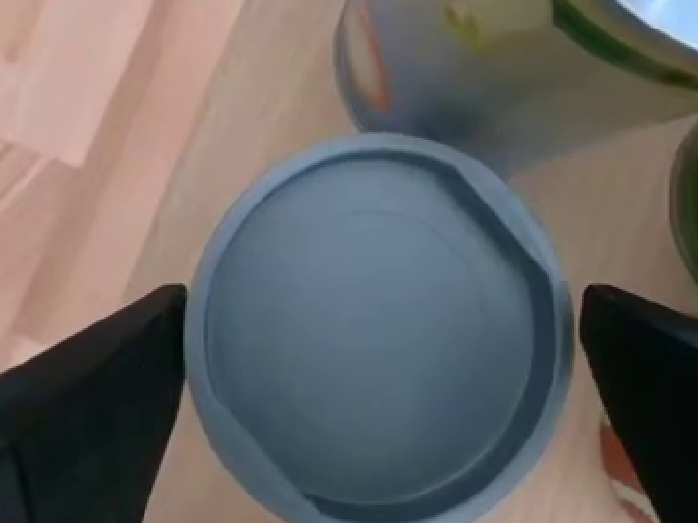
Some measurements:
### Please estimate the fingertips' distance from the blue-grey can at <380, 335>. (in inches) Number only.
0.2

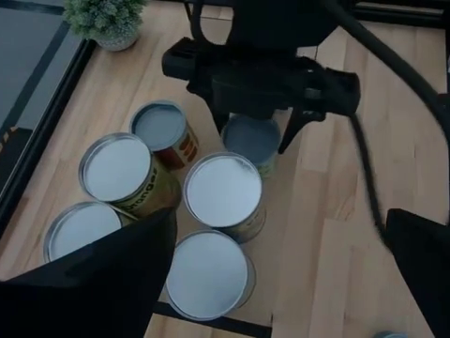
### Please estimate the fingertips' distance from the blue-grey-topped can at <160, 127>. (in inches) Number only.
10.6

